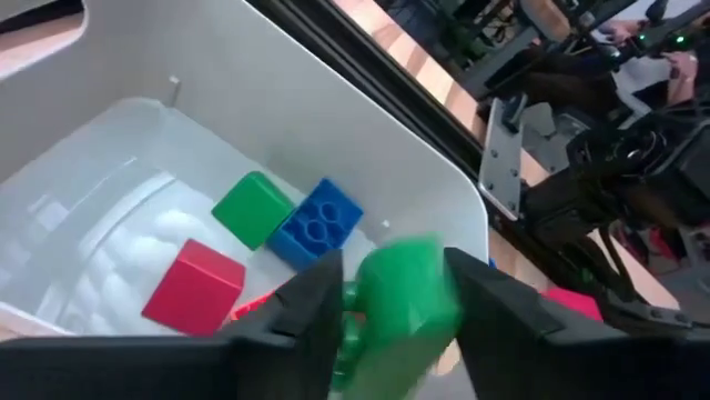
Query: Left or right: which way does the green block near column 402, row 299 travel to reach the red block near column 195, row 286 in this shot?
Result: Left.
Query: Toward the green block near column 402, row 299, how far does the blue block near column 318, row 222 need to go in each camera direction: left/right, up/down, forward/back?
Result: Right: 0.032 metres, then down: 0.014 metres, then back: 0.103 metres.
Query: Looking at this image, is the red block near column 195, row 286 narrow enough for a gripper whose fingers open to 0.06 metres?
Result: Yes.
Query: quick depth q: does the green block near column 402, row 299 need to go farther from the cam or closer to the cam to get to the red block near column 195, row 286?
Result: Farther.
